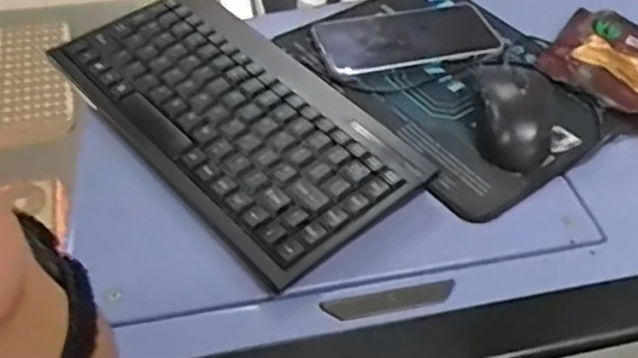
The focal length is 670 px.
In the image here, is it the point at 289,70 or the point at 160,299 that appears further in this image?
the point at 289,70

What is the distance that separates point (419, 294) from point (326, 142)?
0.123 meters

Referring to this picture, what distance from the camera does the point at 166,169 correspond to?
1.510ft

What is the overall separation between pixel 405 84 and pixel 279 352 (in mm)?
263

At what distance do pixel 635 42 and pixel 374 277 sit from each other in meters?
0.364

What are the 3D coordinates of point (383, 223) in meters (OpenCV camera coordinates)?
(0.043, 0.030, 0.452)

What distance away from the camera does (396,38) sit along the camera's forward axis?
58.5cm

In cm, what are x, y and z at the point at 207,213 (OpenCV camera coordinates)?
(-7.3, 2.2, 44.0)

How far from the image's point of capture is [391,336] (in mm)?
403

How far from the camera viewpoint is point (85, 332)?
0.173 metres

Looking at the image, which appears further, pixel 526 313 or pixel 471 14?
pixel 471 14

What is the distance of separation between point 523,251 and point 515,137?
9.6cm

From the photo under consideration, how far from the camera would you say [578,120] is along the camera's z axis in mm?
535

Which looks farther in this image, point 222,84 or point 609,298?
point 222,84

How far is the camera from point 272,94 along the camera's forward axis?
50.2cm

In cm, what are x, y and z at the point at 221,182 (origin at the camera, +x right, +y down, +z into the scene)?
(-6.5, 0.2, 44.9)

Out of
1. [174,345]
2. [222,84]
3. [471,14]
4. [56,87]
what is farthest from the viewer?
[56,87]

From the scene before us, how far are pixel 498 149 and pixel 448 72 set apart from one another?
0.317 ft

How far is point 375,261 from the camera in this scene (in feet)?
1.418

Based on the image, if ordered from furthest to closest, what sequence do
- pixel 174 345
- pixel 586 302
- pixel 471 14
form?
pixel 471 14 > pixel 586 302 > pixel 174 345

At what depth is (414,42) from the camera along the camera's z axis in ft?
1.916

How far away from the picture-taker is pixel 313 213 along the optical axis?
1.417 ft

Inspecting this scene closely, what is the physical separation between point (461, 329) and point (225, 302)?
14.5cm
